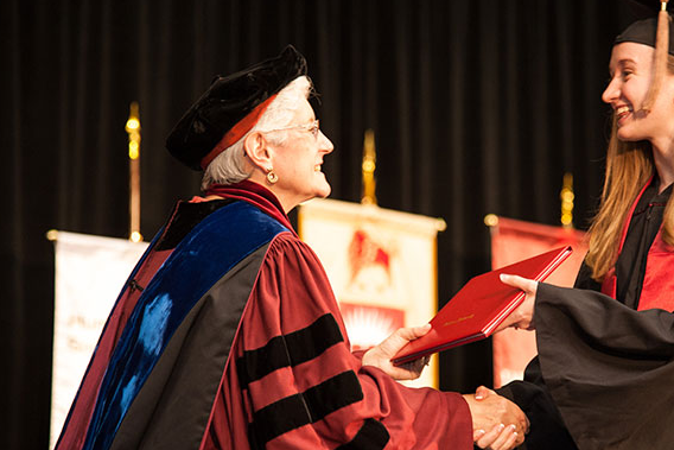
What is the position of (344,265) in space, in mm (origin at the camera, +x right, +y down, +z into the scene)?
(42, 221, 5813)

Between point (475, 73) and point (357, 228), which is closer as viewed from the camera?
point (357, 228)

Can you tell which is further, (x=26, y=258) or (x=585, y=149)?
(x=585, y=149)

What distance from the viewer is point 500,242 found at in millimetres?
6292

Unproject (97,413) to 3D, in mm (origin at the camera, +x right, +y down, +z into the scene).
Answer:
(-575, 454, 2576)

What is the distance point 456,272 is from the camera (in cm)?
681

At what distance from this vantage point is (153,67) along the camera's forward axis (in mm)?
6292

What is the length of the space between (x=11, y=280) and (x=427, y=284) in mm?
2277

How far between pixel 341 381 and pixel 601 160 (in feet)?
17.4

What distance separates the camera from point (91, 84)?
6127 millimetres

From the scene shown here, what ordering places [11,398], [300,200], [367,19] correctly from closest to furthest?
[300,200], [11,398], [367,19]

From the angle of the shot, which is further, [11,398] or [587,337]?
[11,398]

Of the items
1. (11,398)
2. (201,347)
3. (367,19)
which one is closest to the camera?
(201,347)

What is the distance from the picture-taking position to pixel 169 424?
2.40 m

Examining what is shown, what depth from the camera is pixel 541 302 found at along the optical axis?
265 cm

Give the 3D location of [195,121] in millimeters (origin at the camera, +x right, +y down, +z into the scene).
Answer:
(-390, -284, 2949)

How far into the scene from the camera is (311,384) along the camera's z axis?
2475 mm

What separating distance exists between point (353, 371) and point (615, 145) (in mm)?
1268

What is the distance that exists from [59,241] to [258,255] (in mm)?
2720

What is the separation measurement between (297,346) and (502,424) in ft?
2.49

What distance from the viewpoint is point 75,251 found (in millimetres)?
5070

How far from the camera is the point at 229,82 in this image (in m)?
2.95

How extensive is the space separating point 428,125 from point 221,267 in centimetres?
462
